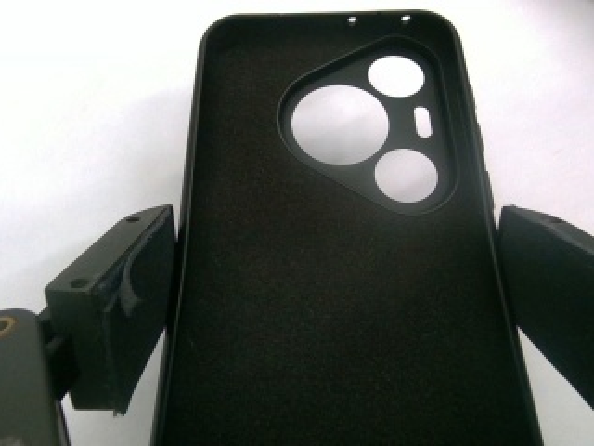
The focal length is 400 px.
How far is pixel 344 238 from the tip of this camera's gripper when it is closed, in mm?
19

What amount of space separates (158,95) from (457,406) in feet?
0.529

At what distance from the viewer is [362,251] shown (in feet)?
0.299

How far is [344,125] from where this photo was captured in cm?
17.6

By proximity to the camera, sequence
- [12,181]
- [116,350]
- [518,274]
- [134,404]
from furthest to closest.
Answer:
[12,181], [134,404], [518,274], [116,350]

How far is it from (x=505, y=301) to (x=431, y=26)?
0.253 feet

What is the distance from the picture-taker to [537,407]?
0.127 m

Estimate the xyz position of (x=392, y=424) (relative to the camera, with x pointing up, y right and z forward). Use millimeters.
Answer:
(-38, 18, 76)

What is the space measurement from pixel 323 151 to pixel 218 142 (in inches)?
2.83

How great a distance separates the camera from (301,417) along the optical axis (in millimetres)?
76

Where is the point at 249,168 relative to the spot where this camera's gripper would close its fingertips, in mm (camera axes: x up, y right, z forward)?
(16, -21, -11)

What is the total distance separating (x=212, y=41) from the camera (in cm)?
11.4

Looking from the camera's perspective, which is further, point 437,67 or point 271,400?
point 437,67

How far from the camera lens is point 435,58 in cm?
11.3

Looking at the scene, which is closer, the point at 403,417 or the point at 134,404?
the point at 403,417

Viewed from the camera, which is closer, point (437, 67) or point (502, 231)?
point (502, 231)

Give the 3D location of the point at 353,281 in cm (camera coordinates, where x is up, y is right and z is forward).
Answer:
(-1.3, 1.2, 8.8)

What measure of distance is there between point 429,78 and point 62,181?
0.133 metres

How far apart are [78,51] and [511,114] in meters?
0.203

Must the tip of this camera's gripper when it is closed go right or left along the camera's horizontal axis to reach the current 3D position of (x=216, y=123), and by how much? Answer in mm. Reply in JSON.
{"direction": "left", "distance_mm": 30}

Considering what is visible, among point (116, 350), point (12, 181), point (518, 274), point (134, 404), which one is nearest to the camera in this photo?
point (116, 350)

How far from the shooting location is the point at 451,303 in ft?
0.280

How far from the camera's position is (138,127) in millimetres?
166

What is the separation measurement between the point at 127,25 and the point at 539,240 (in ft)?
0.661

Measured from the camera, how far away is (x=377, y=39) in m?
0.117

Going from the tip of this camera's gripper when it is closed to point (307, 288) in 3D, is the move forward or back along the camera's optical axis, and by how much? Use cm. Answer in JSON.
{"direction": "back", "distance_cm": 2.4}

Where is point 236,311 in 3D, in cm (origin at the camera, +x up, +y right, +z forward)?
(-1.9, -1.3, 8.5)
